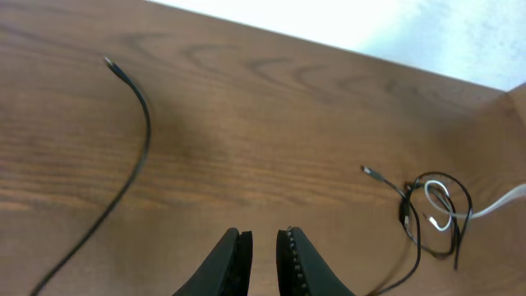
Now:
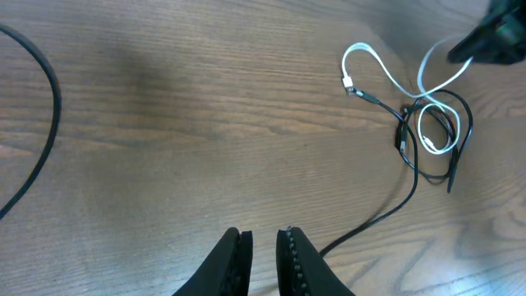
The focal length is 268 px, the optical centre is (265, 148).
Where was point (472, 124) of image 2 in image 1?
[472, 206]
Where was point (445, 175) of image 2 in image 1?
[448, 252]
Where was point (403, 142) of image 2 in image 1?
[406, 217]
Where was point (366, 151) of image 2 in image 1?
[372, 225]
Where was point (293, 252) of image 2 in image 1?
on the gripper
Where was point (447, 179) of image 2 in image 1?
[452, 257]
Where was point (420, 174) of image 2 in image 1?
[423, 249]
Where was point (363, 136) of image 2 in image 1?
[370, 210]
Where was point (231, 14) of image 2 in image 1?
[262, 101]
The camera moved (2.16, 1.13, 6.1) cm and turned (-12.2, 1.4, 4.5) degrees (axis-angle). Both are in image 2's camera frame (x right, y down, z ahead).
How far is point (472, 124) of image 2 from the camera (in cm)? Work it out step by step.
Match in image 1: (472, 206)
Lens distortion: small
Corrected for the turn = (472, 206) rotated by (12.2, -1.4, -4.5) degrees = (460, 132)
Disparity in x = 460 - 472 = -12 px
Pixels from centre = 460 - 265 = 195 px
Depth = (focal length * move right - pixels from centre * move ahead) / disparity = (268 * 2.16 - 195 * 6.1) / (-12) = (578.88 - 1189.5) / (-12) = -610.62 / (-12) = 50.9 cm
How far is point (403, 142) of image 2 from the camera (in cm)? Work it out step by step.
Match in image 1: (406, 217)
Lens distortion: small
Corrected for the turn = (406, 217) rotated by (12.2, -1.4, -4.5) degrees = (397, 148)
Disparity in x = 397 - 403 = -6 px, too small to triangulate
Depth: about 41.7 cm
